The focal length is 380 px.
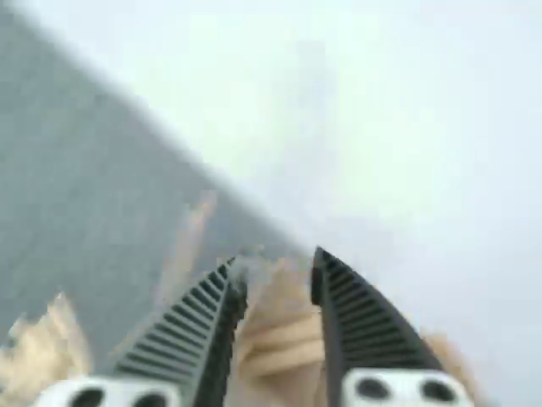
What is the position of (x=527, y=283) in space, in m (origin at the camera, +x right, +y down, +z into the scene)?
(0.278, 0.085, 0.414)

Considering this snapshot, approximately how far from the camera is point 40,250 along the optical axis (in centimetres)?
29.7

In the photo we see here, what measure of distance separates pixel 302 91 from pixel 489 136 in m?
0.156

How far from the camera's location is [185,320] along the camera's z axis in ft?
0.307

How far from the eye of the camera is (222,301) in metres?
0.104

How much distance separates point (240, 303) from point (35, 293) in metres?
0.239

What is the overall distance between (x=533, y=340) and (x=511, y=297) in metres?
0.093

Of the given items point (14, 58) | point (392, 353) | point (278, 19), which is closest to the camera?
point (392, 353)

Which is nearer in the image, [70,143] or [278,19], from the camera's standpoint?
[278,19]

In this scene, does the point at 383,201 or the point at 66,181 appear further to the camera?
the point at 383,201

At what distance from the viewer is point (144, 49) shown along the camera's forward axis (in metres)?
0.346

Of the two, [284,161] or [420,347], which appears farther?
[284,161]

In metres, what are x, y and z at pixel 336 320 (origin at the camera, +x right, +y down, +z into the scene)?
(0.017, 0.029, 0.097)

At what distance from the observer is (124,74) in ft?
1.218

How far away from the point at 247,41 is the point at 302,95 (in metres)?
0.063

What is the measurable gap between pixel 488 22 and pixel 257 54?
0.167 m

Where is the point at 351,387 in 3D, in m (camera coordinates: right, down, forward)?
(0.016, 0.035, 0.073)

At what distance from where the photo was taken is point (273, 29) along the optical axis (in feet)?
0.978

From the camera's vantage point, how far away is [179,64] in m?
0.345

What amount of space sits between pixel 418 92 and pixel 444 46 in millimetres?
39

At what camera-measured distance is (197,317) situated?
0.095 metres

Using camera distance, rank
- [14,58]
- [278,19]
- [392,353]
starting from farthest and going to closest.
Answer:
[14,58]
[278,19]
[392,353]

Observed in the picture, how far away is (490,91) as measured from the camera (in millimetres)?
284
